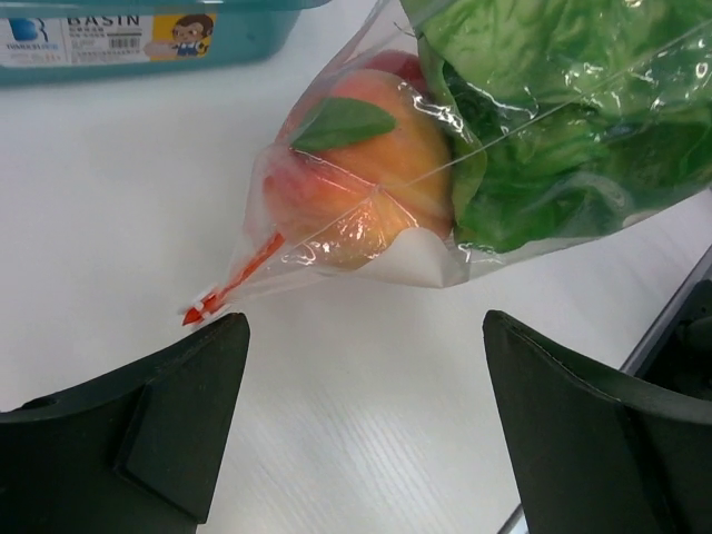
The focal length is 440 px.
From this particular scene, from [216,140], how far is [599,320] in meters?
0.36

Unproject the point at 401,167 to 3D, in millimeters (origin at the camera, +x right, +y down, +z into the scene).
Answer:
(13, -32, 139)

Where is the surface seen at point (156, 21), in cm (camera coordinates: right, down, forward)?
(-12.7, -15.2, 26.5)

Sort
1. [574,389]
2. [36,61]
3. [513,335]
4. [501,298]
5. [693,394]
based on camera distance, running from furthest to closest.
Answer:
[693,394] → [501,298] → [36,61] → [513,335] → [574,389]

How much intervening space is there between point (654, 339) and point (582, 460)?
409 mm

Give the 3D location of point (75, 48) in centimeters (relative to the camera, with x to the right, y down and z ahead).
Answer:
(-17.3, -13.2, 25.9)

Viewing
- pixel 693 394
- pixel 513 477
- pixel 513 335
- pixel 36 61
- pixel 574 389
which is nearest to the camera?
pixel 574 389

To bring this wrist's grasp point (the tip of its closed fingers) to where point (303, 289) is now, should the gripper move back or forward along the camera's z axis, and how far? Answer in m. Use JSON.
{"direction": "forward", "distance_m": 0.148}

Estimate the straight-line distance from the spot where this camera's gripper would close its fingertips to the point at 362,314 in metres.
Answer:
0.16

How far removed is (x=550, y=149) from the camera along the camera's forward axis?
13.2 cm

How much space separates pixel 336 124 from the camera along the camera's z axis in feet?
0.46

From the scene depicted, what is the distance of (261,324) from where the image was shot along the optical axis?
0.28 meters

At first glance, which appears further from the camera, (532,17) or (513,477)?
(513,477)

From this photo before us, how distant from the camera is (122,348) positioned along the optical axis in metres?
0.24

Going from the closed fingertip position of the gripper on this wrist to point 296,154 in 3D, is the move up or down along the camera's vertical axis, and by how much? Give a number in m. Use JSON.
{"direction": "up", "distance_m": 0.057}

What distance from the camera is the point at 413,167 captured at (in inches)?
5.48

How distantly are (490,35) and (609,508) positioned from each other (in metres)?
0.12

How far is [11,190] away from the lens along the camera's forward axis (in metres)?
0.25

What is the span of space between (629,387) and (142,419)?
9.6cm

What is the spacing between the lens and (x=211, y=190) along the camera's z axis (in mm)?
302

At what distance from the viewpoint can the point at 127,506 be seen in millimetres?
77

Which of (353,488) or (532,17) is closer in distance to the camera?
(532,17)

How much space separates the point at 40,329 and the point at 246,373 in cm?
11.2

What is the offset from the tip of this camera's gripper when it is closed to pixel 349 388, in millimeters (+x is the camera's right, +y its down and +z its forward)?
(-9, 60, 134)

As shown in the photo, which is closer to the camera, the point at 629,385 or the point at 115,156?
the point at 629,385

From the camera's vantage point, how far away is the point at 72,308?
242 mm

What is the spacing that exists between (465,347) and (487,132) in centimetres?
22.4
